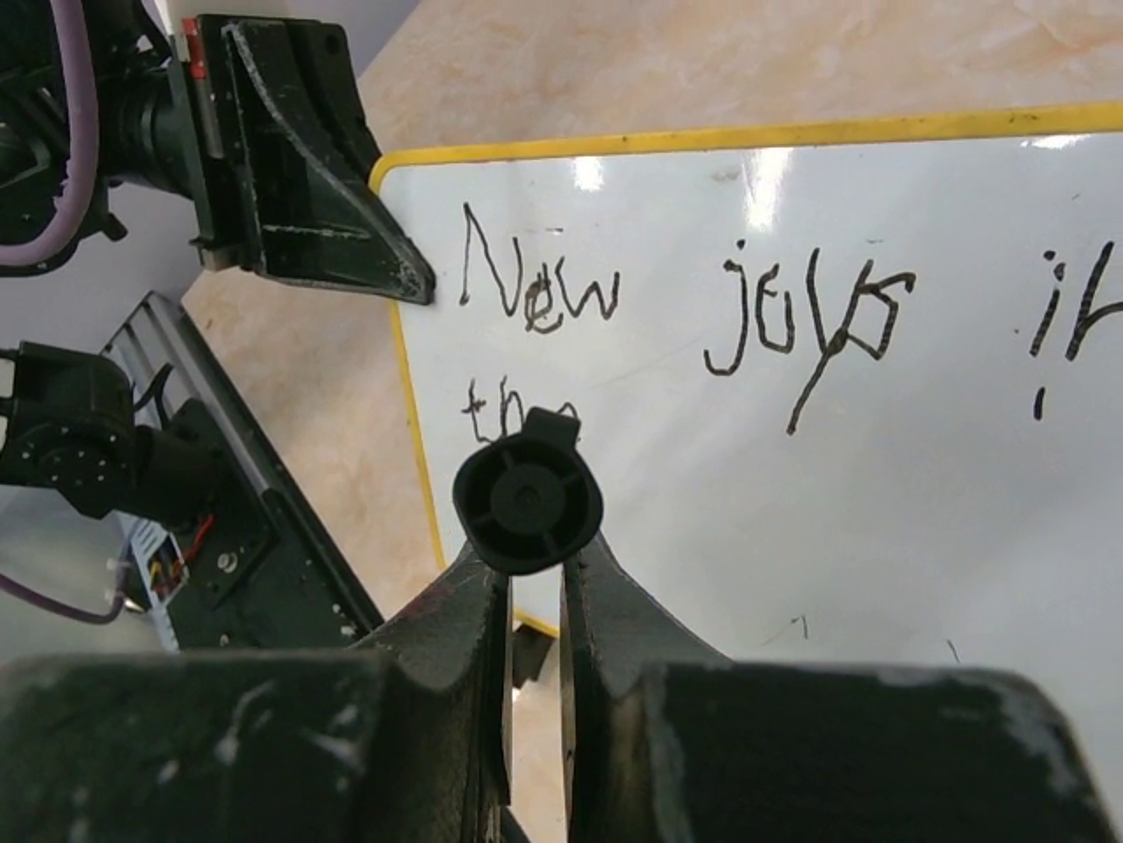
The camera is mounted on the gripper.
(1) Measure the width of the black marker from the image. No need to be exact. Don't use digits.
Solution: eighteen millimetres
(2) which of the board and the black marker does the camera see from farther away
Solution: the board
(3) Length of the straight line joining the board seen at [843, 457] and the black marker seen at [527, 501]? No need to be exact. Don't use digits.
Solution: one hundred sixty-two millimetres
